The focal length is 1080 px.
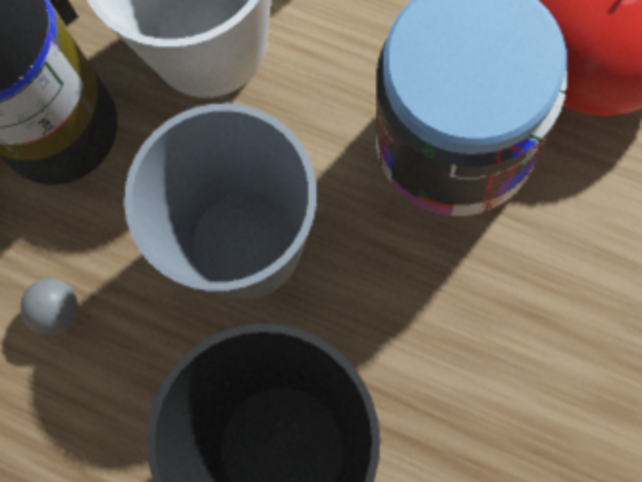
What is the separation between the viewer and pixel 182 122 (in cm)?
42.8

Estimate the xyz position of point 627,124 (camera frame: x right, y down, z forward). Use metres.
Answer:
(0.140, -0.054, 0.504)

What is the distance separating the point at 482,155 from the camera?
1.364 ft

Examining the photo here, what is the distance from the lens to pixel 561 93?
1.385ft

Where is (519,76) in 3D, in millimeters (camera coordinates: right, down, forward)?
(73, -61, 405)

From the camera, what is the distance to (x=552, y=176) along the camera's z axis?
0.501 m

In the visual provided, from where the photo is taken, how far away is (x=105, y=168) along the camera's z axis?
0.512 metres

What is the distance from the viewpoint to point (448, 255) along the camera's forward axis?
1.623ft

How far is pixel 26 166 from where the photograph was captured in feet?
1.587

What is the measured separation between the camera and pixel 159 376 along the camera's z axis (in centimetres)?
48.9

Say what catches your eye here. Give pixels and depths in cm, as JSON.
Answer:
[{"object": "ball", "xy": [49, 307], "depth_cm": 47.3}]
